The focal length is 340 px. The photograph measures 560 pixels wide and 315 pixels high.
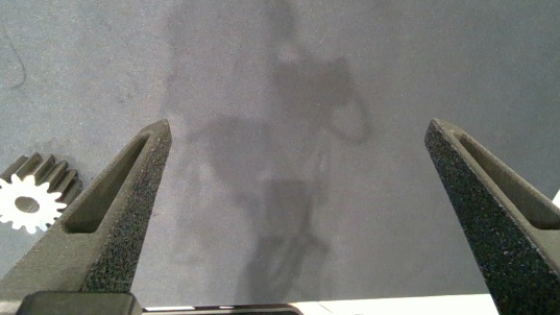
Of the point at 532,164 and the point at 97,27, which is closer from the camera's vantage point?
the point at 97,27

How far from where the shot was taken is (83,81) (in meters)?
0.222

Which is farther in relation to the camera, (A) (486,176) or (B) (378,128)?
(B) (378,128)

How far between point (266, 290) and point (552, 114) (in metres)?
0.304

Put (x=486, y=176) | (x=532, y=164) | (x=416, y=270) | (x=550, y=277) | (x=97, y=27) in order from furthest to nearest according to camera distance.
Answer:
(x=416, y=270) → (x=532, y=164) → (x=97, y=27) → (x=486, y=176) → (x=550, y=277)

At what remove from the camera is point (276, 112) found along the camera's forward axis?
0.254m

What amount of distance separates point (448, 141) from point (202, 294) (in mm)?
304

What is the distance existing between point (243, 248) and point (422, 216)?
0.568ft

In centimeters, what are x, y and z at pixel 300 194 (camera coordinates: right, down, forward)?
(1.8, 3.2, 29.6)

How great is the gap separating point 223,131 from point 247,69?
0.169 feet

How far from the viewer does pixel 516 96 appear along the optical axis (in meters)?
0.276

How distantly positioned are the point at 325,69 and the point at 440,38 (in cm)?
8.5

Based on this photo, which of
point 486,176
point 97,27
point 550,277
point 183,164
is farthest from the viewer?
point 183,164

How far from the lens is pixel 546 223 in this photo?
0.277 ft

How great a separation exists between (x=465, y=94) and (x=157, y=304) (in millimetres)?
342

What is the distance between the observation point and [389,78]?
0.253 meters

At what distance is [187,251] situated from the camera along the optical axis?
12.26 inches

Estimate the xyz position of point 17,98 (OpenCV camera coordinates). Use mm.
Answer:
(-179, -40, 221)

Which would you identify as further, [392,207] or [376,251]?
[376,251]

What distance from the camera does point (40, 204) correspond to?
0.759 ft

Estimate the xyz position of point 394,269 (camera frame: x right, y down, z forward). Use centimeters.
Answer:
(12.0, 11.7, 36.2)

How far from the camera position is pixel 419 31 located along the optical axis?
23.8 centimetres

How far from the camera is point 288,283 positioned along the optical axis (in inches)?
13.82
